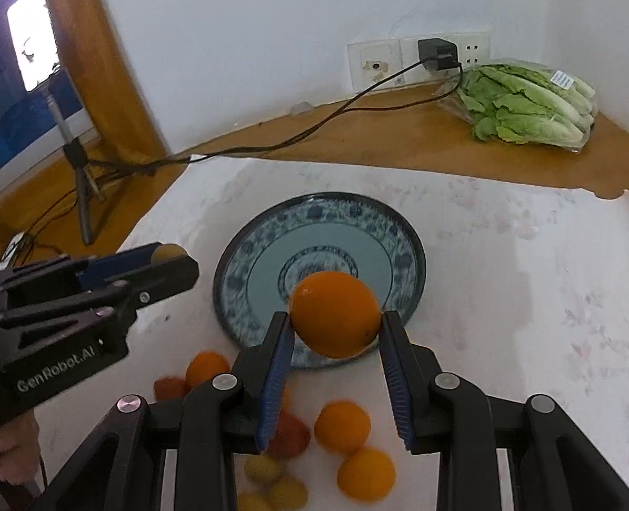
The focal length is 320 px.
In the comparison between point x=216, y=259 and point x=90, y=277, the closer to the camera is point x=90, y=277.
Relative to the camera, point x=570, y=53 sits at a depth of 14.5 inches.
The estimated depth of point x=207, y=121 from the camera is 18.9 inches.
